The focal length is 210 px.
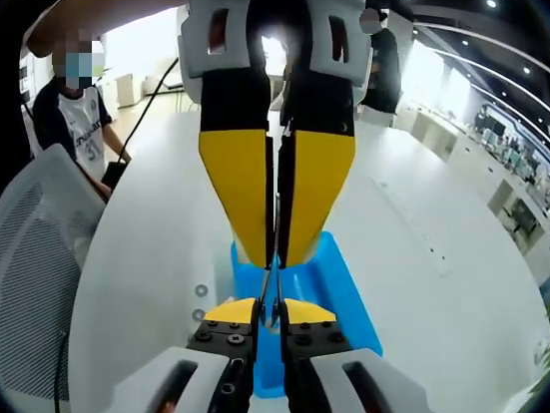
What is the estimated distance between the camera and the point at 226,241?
286 millimetres

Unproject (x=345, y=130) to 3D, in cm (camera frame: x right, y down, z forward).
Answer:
(2.3, -2.5, 6.4)

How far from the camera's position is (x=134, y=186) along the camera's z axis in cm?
34.6

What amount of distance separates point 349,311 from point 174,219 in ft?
0.899

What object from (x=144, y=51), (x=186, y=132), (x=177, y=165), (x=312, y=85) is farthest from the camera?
(x=144, y=51)

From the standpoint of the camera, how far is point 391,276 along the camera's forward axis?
27.2 cm

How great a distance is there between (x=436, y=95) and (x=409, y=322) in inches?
170.21

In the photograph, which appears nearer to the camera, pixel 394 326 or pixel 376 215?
pixel 394 326

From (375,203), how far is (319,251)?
0.214m

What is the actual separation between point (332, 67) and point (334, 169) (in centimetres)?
3.7

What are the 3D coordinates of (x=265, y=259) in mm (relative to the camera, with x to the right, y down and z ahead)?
(-3, 19, 72)

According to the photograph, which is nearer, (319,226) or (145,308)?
(319,226)

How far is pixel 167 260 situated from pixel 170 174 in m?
0.208

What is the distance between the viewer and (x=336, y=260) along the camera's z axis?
231mm

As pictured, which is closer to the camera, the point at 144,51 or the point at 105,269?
the point at 105,269

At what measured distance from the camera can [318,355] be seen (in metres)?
0.058

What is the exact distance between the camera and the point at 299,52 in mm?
61

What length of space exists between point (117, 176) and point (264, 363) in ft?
3.024

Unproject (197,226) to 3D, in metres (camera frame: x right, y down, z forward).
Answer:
(-0.116, 0.031, 0.299)

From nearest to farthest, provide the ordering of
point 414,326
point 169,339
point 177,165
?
point 169,339 < point 414,326 < point 177,165

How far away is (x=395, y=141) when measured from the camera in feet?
2.500

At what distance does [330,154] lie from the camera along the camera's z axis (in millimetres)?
64

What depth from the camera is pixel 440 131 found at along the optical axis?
2.073 metres
